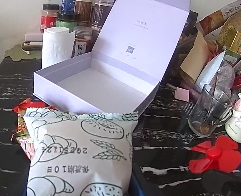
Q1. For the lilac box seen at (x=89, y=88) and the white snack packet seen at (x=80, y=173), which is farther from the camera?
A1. The lilac box

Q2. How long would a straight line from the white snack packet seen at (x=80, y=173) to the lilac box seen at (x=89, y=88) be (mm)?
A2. Roughly 387 mm

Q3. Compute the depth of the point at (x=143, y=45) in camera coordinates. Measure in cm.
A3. Roughly 48.7 cm

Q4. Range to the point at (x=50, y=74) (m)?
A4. Roughly 0.409 m

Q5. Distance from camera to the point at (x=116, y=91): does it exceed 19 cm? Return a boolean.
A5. True

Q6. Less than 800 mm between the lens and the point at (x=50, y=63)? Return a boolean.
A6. True

